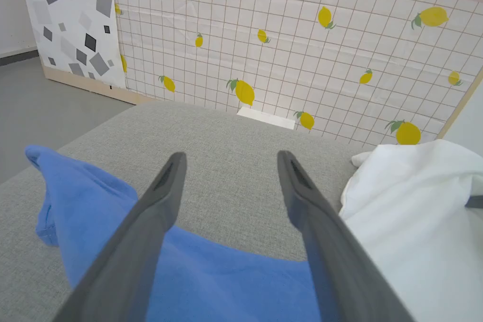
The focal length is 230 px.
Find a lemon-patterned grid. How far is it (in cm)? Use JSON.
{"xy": [420, 47], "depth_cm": 66.5}
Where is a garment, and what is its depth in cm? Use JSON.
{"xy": [220, 283], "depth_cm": 17.5}
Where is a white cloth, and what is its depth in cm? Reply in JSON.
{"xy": [446, 248], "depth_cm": 21.5}
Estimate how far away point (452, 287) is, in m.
0.184
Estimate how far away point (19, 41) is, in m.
1.495
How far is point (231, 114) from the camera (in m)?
0.434
